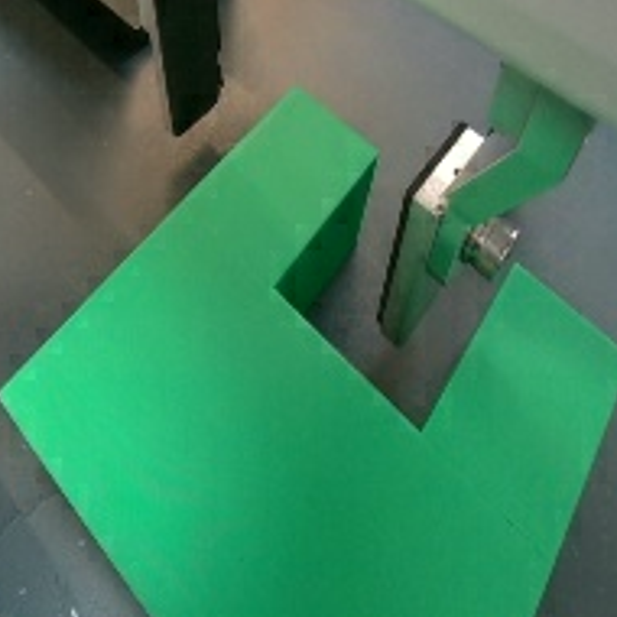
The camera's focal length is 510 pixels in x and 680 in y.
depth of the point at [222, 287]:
117 mm
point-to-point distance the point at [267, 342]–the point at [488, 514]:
52 mm
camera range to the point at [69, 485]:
94 mm
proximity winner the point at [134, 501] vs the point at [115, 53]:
the point at [134, 501]
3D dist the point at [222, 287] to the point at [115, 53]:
115 mm
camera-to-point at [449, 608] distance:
95 mm
